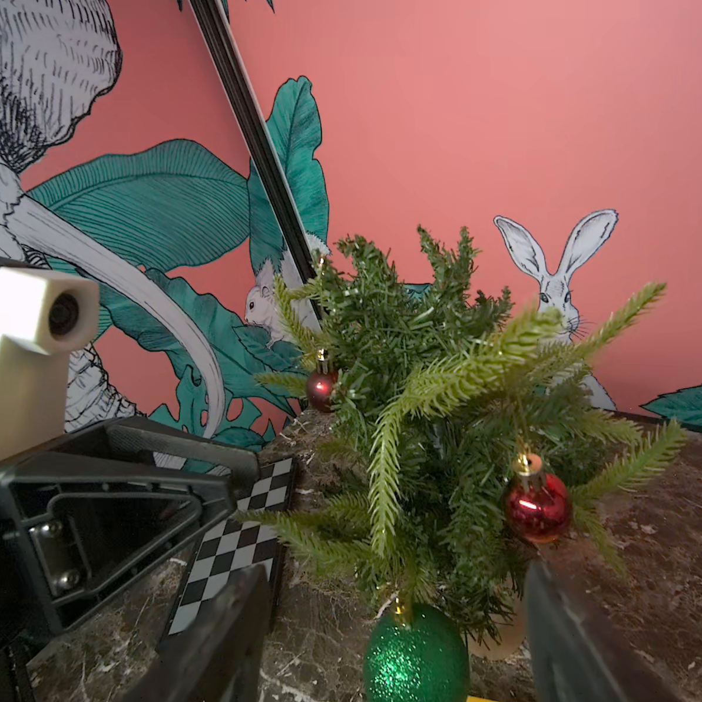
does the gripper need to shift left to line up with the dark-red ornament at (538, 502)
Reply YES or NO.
NO
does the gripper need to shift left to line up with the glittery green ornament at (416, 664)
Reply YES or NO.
NO
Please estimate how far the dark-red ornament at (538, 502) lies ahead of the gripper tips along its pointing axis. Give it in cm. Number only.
5.5
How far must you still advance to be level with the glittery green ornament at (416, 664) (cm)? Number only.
5.1
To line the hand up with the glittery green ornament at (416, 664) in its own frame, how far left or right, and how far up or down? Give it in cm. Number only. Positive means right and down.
(1.2, 12.4)
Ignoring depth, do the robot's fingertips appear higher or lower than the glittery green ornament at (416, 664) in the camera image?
higher
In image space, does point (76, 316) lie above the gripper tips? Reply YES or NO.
YES
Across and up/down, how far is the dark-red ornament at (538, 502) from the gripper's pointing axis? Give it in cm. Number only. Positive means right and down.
(5.8, 2.7)
